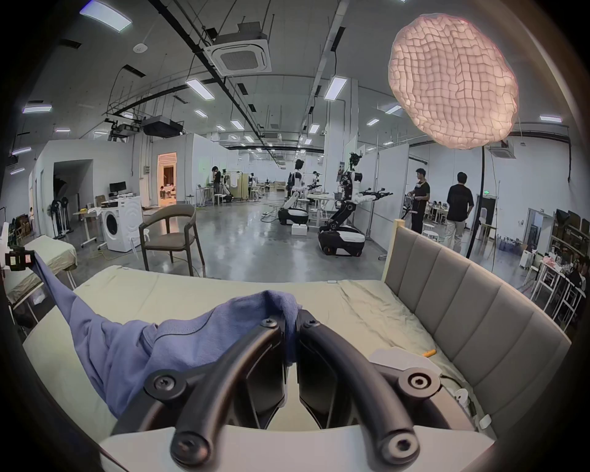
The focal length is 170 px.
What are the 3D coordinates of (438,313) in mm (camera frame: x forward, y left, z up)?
(510, -583, -316)

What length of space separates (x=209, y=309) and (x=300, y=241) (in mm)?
2458

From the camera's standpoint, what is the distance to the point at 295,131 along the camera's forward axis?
7476 mm

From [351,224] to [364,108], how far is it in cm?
516.2

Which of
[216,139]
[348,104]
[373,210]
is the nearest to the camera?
[373,210]

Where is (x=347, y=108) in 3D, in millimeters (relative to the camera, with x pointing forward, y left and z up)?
(4815, -1798, 4427)

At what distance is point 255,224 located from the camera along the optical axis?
4093 mm

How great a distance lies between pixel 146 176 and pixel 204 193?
115.42 inches

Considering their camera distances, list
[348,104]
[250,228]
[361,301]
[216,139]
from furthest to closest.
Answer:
[216,139], [348,104], [250,228], [361,301]

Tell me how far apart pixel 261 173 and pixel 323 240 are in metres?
5.798

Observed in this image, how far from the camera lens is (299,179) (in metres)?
3.790

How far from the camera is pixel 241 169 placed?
719.6 centimetres

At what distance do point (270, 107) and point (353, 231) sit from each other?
272.85 inches

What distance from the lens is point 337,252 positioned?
253.0cm

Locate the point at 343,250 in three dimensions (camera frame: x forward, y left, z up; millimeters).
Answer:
(2510, -709, -204)

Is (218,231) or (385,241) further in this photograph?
(218,231)

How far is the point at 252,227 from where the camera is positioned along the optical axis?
3.844m

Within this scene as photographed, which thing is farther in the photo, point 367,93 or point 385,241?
point 367,93

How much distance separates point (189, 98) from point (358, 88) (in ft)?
21.354

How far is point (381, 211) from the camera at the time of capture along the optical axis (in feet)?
9.451

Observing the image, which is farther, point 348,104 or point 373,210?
point 348,104

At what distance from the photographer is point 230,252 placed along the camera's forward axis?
2493mm

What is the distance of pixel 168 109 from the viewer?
4436 millimetres
